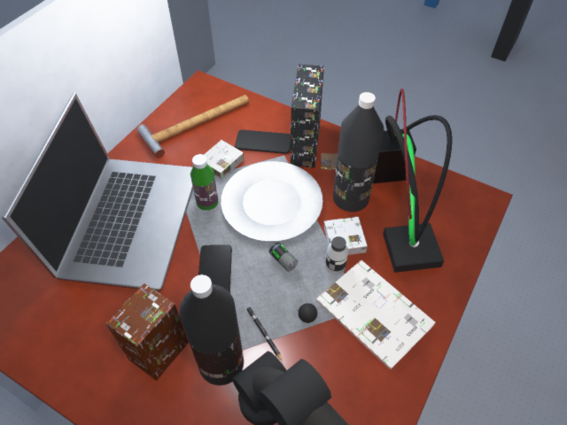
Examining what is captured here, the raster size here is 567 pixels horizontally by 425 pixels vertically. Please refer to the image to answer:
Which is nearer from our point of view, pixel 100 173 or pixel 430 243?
pixel 430 243

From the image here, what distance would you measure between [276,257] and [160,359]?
322 millimetres

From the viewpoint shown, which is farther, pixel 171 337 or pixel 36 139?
pixel 36 139

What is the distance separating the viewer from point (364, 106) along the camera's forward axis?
1.017m

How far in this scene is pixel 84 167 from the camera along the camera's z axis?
1.209 metres

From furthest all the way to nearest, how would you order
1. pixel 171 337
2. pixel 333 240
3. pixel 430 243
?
1. pixel 430 243
2. pixel 333 240
3. pixel 171 337

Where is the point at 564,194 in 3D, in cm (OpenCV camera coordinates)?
(120.2, -7.8, 223.6)

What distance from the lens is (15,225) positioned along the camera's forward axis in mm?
981

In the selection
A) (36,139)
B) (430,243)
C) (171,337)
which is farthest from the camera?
(36,139)

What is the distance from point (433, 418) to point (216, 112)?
1173mm

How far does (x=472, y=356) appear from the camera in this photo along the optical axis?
1.804 meters

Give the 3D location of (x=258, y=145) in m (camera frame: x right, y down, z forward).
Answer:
(-0.066, -0.174, 1.358)

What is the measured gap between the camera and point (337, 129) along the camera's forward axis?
4.610 ft

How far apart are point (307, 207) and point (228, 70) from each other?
1715 mm

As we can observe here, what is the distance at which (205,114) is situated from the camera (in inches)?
55.33

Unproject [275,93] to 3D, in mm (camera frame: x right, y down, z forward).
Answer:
(-42, -599, 2632)

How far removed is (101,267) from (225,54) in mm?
1953

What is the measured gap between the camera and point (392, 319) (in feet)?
3.474

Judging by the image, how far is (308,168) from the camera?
1.321 m

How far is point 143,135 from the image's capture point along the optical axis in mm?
1362

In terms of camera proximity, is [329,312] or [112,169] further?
[112,169]

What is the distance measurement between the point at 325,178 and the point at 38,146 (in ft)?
2.281

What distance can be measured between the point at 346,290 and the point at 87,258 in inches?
22.35
